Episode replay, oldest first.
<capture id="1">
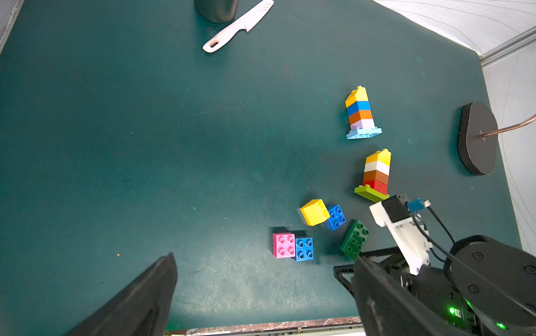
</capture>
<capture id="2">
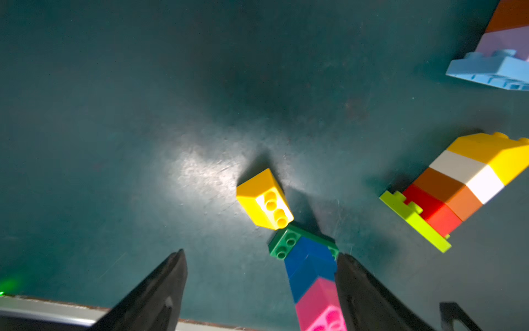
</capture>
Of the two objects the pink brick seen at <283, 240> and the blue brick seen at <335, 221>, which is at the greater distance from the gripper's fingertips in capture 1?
the blue brick
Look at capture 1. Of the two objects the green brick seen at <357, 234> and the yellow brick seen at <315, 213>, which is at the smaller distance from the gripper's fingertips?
the yellow brick
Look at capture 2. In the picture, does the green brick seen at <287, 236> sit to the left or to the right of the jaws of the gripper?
right
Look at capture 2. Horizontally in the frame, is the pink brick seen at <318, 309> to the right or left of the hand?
right
